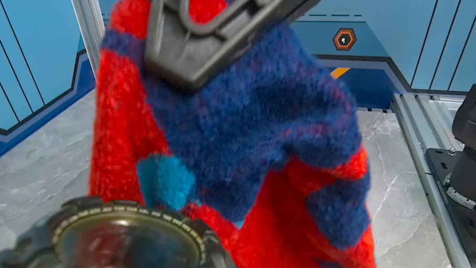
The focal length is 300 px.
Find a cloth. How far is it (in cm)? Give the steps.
Pixel: (247, 154)
Edge pixels: (104, 38), (375, 267)
Size in pixels = sqrt((375 - 104)^2 + (267 - 38)^2) = 355 px
Physical size: about 11.6 cm
Depth = focal length * physical size / size in pixels = 300 * 11.6 / 355 = 9.8 cm
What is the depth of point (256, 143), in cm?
9.2
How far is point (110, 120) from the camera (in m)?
0.087
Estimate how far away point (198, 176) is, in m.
0.094
